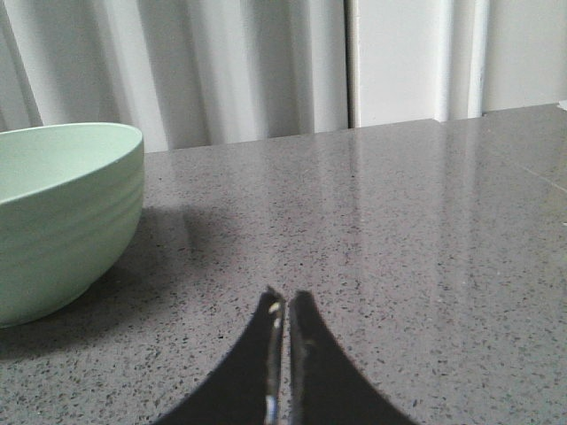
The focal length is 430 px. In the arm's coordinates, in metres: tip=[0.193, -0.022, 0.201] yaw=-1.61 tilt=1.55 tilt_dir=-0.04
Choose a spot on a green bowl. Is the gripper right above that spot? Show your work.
Green bowl: at (63, 212)
Going straight down, the gripper lands: below the image
Gap right in the image ≈ -0.113 m
Gap up in the image ≈ 0.111 m
Image right, in the arm's axes = (cos(yaw), sin(yaw)) = (cos(-1.61), sin(-1.61)) = (-0.039, -0.999)
Image up, in the arm's axes = (-sin(yaw), cos(yaw)) = (0.999, -0.039)
Move = gap right * image right + gap up * image up = -0.113 * (-0.039, -0.999) + 0.111 * (0.999, -0.039) = (0.115, 0.109) m
New position = tip + move = (0.193, -0.022) + (0.115, 0.109) = (0.308, 0.087) m
Length of the move = sqrt(0.115^2 + 0.109^2) = 0.158 m
Lined up (within 0.02 m)? 0.158 >= 0.02, so no
